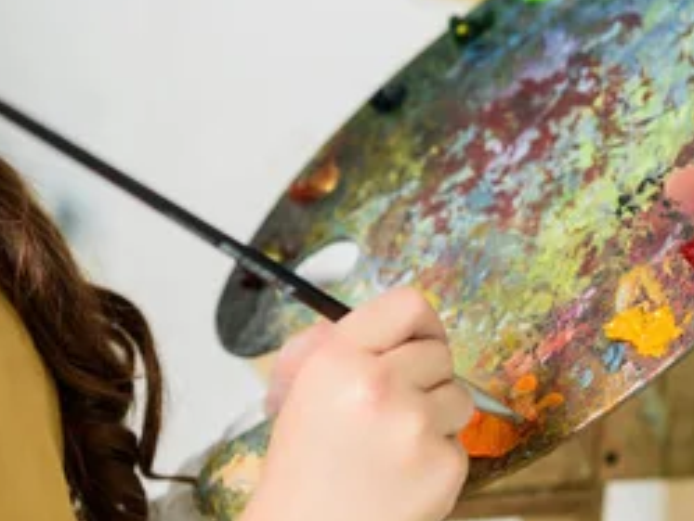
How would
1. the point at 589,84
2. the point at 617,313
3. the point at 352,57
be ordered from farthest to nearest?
the point at 352,57
the point at 589,84
the point at 617,313

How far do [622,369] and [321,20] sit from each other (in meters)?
1.73

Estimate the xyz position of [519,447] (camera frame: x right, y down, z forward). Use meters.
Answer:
(0.08, 0.08, 0.81)

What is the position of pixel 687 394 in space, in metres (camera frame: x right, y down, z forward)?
(0.25, 0.10, 1.35)

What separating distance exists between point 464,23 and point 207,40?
1.72m

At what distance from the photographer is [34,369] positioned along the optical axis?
1.04 meters

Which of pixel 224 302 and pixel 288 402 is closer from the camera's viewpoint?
pixel 288 402

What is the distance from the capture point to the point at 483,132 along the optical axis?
988 mm

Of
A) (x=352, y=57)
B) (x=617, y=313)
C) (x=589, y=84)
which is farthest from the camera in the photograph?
(x=352, y=57)

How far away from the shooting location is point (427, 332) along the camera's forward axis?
802 millimetres

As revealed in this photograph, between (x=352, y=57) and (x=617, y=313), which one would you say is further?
(x=352, y=57)

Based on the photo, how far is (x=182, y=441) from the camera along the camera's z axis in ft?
9.74

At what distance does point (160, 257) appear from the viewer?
294cm

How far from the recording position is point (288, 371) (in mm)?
973

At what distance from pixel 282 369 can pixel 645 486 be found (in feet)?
3.76

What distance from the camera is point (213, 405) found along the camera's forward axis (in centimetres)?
280

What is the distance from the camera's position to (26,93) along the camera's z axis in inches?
133

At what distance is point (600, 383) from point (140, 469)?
17.1 inches

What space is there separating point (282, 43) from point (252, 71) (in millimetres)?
97

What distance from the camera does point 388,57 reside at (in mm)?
2309

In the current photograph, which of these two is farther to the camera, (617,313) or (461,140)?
(461,140)

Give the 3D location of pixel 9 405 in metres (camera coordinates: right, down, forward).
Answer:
(-0.18, 0.08, 1.00)

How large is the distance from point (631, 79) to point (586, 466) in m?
0.55
